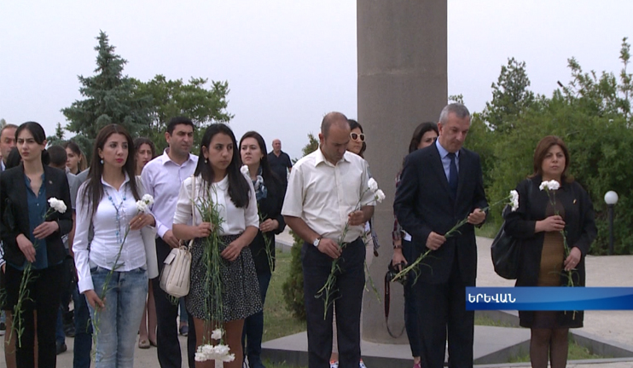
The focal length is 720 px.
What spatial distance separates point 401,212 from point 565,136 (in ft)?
44.2

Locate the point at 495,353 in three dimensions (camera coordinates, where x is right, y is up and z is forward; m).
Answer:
(1.64, -1.55, 6.64)

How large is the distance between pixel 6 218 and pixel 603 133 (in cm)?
1475

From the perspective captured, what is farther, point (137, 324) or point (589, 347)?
point (589, 347)

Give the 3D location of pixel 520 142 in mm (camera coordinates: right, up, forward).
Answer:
(5306, 1074, 18797)

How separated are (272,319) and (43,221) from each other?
13.3 ft

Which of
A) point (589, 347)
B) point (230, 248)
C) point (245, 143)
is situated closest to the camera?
point (230, 248)

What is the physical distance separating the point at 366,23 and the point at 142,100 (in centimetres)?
4433

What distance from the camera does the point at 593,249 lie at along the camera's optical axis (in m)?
16.9

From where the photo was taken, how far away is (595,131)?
17.0m

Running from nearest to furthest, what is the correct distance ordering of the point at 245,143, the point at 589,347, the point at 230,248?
1. the point at 230,248
2. the point at 245,143
3. the point at 589,347

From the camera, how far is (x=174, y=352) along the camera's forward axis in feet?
18.6

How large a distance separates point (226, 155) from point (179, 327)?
400 cm

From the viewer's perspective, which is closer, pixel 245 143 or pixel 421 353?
pixel 421 353

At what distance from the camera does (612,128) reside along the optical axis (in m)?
16.8

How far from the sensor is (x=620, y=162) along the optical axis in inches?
648

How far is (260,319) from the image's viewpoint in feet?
20.6

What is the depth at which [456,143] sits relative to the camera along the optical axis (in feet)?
16.6

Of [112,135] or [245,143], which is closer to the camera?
[112,135]

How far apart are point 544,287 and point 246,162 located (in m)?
2.65

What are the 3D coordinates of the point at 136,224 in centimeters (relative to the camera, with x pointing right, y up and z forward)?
(-123, -28, 495)

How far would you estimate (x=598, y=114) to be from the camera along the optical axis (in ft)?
60.8

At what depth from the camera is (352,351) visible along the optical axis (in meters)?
5.23
